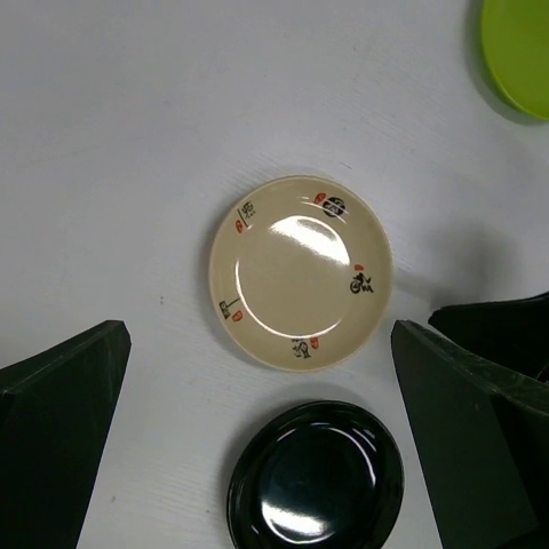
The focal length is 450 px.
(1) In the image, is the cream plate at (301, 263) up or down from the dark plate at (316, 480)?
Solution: up
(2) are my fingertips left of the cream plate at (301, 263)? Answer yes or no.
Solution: yes
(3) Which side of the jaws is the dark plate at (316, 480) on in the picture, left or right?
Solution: right
